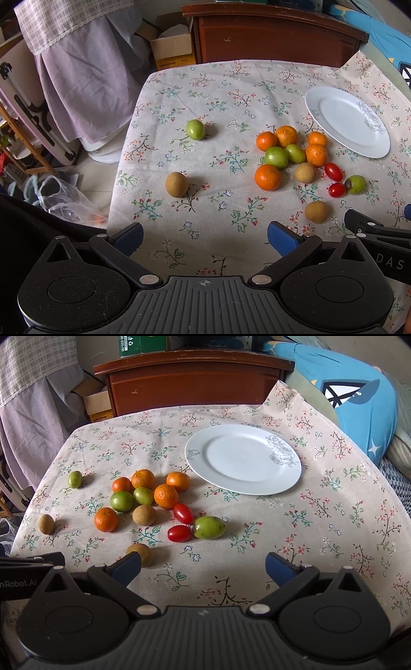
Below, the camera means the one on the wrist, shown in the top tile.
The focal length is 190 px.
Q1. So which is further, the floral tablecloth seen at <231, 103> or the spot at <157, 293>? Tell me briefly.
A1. It would be the floral tablecloth seen at <231, 103>.

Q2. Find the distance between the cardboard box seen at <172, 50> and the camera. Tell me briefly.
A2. 48.6 centimetres.

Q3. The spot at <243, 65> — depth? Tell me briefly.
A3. Roughly 40.1 centimetres.

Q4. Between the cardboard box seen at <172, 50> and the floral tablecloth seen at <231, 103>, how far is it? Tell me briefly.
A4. ~33.0 centimetres

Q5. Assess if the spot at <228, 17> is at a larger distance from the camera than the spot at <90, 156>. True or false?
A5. False

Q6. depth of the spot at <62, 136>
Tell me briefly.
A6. It's about 56.9 centimetres away.

